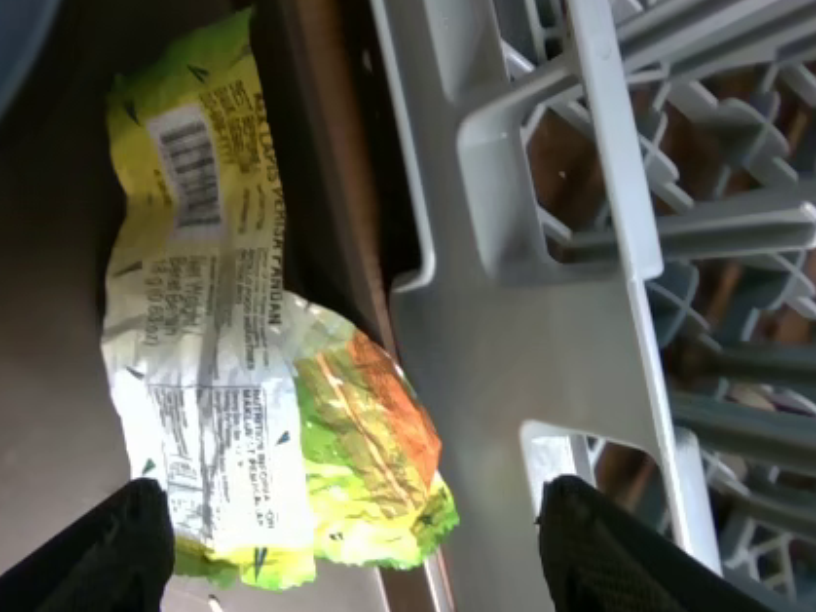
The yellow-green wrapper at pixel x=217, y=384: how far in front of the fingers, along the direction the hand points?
Roughly 4.8 centimetres.

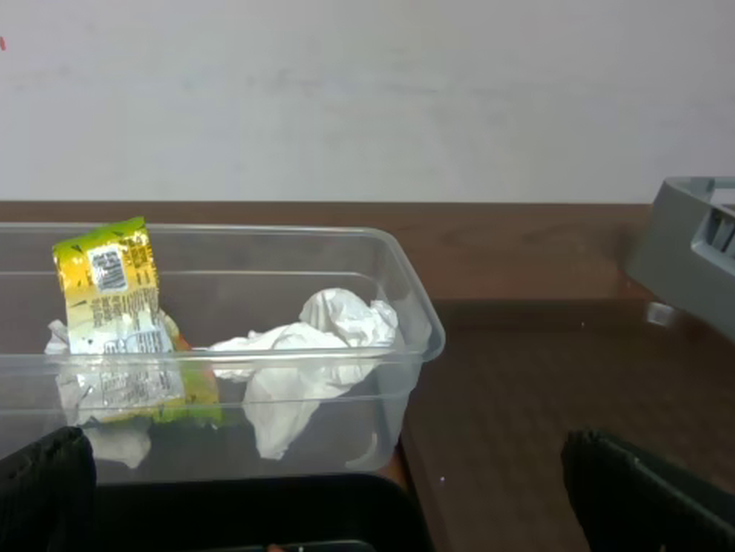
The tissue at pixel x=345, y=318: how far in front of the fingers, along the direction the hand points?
Roughly 19.8 centimetres.

